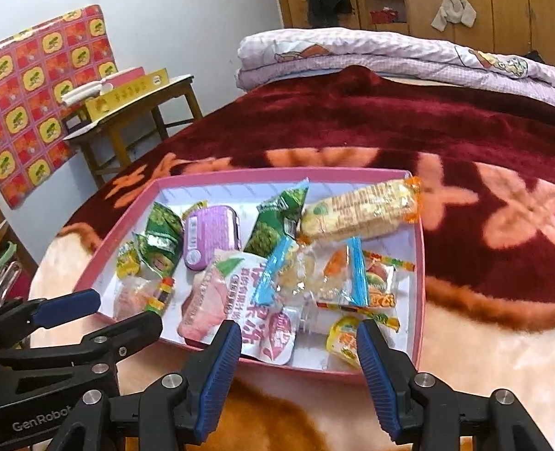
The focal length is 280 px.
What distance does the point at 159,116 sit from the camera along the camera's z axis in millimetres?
1572

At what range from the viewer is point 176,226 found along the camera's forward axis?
24.9 cm

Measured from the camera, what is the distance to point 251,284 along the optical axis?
0.563ft

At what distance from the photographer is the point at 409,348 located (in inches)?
5.52

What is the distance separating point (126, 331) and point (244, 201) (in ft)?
0.620

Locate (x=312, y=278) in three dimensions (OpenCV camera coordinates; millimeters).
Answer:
(21, 32, 168)

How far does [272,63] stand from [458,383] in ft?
3.681

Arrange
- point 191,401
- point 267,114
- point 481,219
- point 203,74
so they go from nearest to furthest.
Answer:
point 191,401 → point 481,219 → point 267,114 → point 203,74

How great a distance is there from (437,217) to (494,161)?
6.80 inches

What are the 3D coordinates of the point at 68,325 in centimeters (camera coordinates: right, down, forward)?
(-22.5, 9.7, 22.5)

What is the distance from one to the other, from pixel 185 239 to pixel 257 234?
68mm

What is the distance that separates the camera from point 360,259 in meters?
0.161

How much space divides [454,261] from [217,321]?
0.175 metres

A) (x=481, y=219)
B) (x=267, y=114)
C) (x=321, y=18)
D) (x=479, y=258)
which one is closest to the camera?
(x=479, y=258)

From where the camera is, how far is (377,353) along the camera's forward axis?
3.32 inches

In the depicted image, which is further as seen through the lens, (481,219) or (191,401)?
(481,219)

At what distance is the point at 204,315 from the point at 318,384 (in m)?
0.081

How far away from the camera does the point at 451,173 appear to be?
244mm

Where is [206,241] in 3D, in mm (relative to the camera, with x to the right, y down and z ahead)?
(-58, 12, 226)

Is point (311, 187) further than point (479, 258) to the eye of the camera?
Yes

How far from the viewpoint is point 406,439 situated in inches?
2.13

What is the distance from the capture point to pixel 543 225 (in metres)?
0.184

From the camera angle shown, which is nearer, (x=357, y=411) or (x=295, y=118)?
(x=357, y=411)
